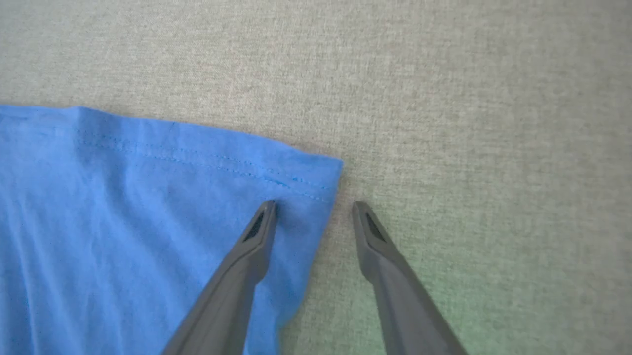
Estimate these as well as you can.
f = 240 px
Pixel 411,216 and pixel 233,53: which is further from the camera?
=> Pixel 233,53.
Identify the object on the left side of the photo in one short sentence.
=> It is a piece of blue fabric with a stitched hem.
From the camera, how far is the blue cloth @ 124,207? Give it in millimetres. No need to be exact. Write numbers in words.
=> One hundred nine millimetres.
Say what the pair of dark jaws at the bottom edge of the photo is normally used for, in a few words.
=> Gripping and picking up objects.
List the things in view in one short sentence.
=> A blue cloth, a greyish-beige woven surface and two dark gripper fingers are in view.
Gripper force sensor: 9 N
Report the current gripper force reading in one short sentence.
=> The gripper force sensor reads 9 N.
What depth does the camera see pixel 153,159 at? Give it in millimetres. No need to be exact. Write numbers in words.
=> One hundred twelve millimetres.
